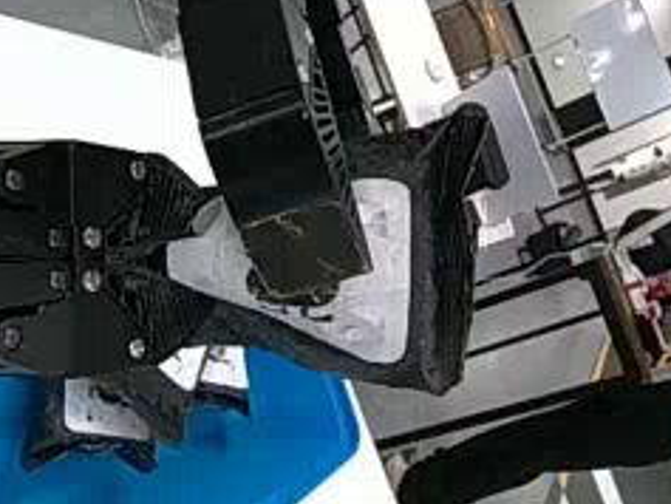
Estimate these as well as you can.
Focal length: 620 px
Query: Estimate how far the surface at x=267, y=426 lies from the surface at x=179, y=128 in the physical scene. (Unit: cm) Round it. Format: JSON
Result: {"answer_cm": 29}
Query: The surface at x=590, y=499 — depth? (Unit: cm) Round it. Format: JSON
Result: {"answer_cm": 400}
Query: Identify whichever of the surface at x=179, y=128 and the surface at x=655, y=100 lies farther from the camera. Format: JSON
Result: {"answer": "surface at x=655, y=100"}
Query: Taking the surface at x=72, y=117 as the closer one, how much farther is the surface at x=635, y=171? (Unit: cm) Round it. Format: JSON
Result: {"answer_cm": 629}
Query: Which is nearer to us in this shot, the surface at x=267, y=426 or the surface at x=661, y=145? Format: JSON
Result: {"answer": "surface at x=267, y=426"}
